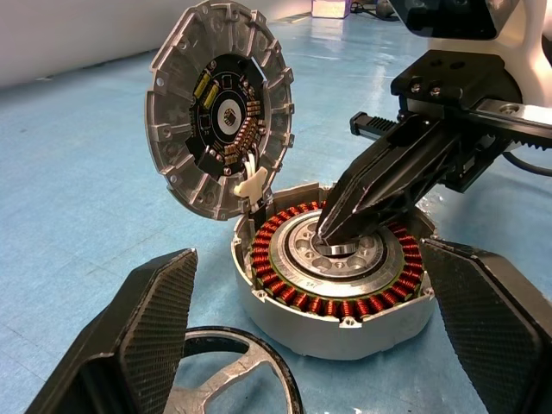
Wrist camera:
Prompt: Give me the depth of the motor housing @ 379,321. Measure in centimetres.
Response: 11.9 centimetres

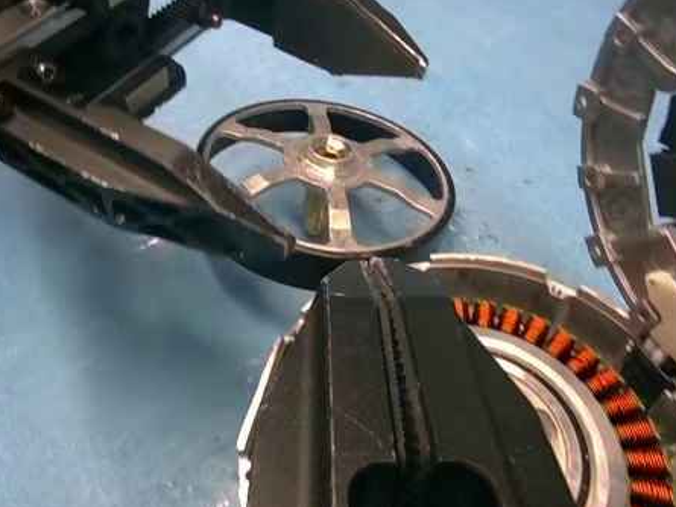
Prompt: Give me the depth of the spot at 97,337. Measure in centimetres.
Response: 19.4 centimetres

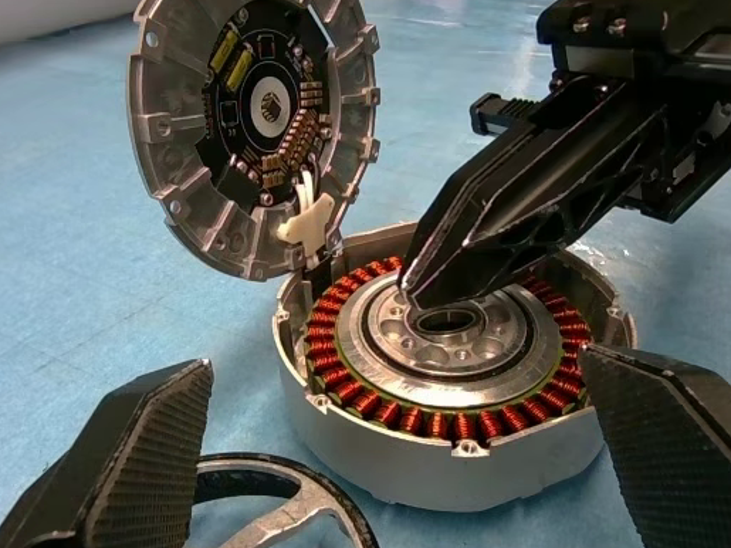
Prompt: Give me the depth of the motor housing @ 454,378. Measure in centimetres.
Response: 13.7 centimetres

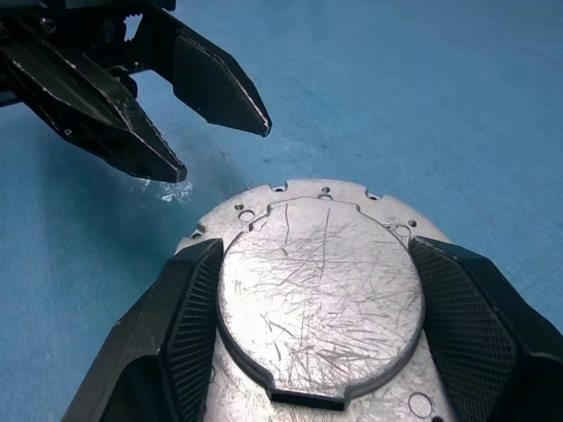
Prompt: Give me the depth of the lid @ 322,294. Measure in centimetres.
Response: 9.1 centimetres

